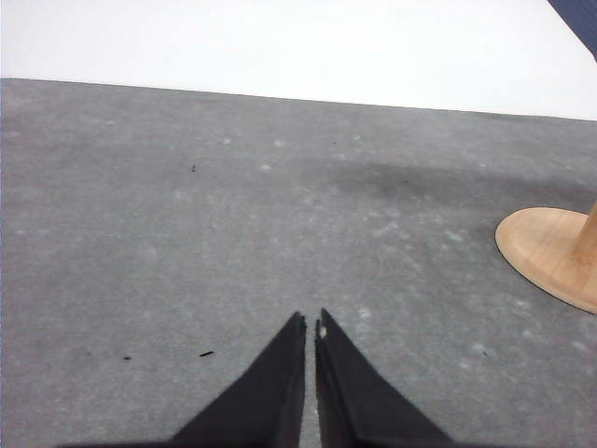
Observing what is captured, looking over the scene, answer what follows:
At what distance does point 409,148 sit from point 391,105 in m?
0.189

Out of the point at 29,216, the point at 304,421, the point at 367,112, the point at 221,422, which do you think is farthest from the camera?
the point at 367,112

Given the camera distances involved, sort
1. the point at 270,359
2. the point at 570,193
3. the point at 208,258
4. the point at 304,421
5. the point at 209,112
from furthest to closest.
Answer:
the point at 209,112 > the point at 570,193 > the point at 208,258 > the point at 304,421 > the point at 270,359

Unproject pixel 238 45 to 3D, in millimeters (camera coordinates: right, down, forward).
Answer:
(-111, -275, 658)

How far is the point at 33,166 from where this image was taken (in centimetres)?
42.6

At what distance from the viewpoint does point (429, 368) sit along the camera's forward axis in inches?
10.39

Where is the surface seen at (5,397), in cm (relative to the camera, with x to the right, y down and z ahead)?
(-15.9, 9.0, 21.9)

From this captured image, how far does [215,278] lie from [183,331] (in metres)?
0.054

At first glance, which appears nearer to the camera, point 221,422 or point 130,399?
point 221,422

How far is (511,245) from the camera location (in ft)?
1.233

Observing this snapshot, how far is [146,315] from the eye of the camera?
0.276 m

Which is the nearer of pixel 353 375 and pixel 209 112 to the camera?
pixel 353 375

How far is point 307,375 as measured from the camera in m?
0.250

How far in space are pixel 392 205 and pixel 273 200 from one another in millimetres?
121

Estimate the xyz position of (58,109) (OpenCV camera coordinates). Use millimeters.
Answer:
(-331, -149, 559)

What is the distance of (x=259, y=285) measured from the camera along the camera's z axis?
31.2 cm

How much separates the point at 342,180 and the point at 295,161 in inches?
2.68

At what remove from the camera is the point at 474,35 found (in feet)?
2.240

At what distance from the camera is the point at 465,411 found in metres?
0.241

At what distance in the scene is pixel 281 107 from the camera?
662mm

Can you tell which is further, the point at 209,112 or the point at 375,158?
the point at 209,112

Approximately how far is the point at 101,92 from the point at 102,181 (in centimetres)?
28.6

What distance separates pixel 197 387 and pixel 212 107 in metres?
0.480
